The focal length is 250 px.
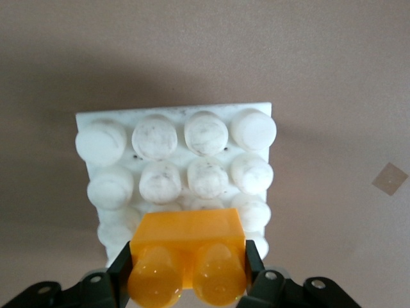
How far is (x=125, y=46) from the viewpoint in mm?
149

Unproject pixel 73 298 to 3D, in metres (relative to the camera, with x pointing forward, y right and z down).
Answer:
(0.106, -0.057, 0.061)

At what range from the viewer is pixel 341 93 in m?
0.18

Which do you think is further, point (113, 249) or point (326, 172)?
point (326, 172)

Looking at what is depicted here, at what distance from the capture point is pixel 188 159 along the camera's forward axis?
171mm

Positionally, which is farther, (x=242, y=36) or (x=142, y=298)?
(x=242, y=36)

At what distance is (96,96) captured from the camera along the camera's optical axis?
0.513ft

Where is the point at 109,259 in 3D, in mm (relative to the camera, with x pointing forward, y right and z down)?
(181, -71, 75)

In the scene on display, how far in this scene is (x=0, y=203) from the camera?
0.560 ft

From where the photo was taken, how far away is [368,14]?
0.548 feet

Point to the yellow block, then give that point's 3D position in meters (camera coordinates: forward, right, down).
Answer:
[187, 246], at (0.129, -0.010, 0.047)

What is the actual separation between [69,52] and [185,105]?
7.6cm

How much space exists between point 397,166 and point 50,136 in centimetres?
27.8

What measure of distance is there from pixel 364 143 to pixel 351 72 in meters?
0.06

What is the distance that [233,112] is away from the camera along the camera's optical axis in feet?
0.56

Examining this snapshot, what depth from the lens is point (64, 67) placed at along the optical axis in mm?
147

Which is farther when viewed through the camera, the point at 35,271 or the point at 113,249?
the point at 35,271

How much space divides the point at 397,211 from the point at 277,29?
0.21m
